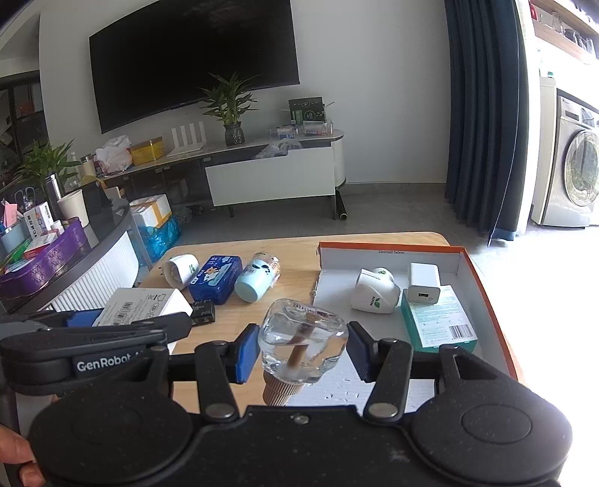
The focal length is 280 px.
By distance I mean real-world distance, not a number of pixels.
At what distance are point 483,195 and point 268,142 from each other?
106.0cm

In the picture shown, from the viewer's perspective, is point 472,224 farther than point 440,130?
No

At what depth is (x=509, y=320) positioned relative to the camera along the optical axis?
751 mm

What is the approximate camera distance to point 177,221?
4.727ft

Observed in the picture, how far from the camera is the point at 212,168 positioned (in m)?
1.19

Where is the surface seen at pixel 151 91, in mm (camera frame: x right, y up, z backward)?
(-906, 1034, -1278)

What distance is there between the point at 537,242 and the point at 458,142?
0.69 m

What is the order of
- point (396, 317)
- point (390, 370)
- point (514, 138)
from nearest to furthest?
point (390, 370), point (396, 317), point (514, 138)

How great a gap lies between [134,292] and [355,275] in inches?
12.18

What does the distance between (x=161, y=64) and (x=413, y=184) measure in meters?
1.72

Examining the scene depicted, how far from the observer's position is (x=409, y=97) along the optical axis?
1.32 m

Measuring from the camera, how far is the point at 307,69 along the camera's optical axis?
1279 mm

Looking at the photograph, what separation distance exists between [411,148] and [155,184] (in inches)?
59.24

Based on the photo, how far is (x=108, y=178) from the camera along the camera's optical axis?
129.1 cm

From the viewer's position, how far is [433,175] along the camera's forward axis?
62.54 inches

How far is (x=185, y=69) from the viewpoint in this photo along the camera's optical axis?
120.6 cm

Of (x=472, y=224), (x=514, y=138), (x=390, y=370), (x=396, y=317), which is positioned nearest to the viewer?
(x=390, y=370)

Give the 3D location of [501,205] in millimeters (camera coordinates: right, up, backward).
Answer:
(854, 248, -954)

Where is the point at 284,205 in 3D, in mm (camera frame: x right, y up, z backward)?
(-98, 342, -1648)

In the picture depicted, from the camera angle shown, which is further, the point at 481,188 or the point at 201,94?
the point at 201,94

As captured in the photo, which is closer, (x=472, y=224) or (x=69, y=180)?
(x=472, y=224)

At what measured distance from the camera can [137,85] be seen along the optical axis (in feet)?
4.08

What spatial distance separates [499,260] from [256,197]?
1.16 m
